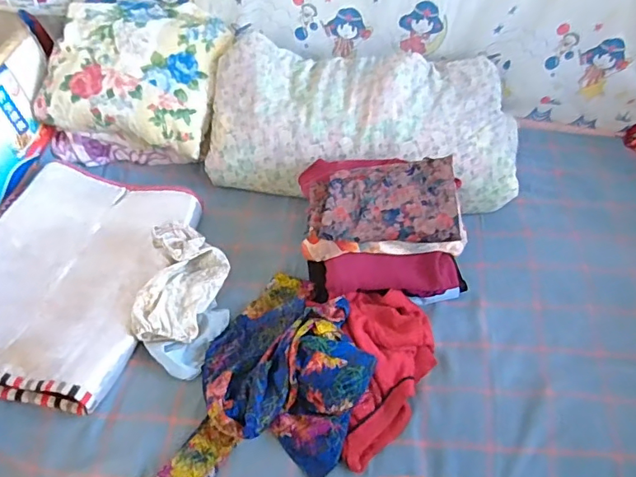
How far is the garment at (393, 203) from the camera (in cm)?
97.4
